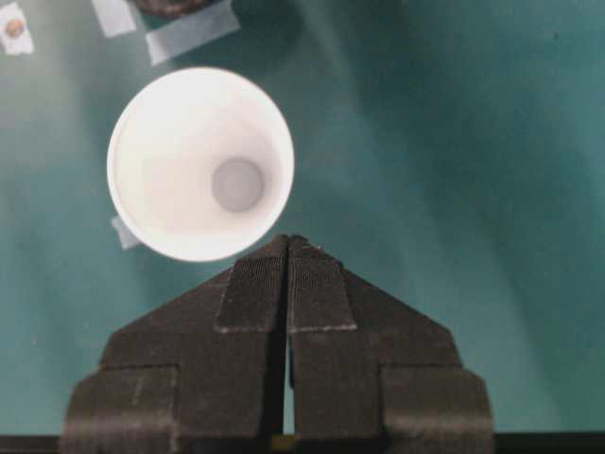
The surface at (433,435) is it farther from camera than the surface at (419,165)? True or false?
False.
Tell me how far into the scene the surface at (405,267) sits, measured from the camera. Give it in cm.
32.9
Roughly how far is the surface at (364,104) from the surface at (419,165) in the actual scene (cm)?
4.4
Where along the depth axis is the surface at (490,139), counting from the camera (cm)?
32.9
